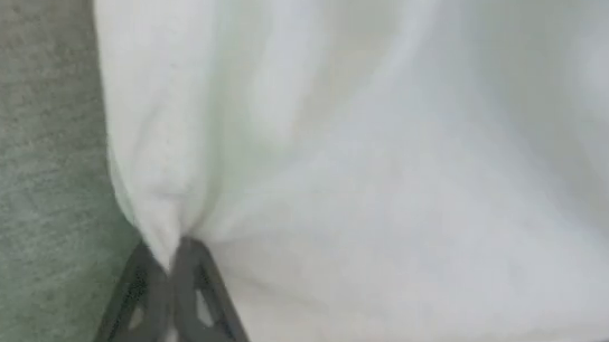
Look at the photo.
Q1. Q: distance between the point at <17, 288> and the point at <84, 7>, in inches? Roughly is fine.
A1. 2 in.

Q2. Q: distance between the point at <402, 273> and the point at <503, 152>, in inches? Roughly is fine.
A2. 1 in.

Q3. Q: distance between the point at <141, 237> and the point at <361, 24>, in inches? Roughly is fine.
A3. 2 in.

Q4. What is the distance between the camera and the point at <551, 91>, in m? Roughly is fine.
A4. 0.11 m.

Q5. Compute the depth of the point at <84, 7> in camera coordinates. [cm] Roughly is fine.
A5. 8 cm.

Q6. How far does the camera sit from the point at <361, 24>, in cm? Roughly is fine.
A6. 10 cm.

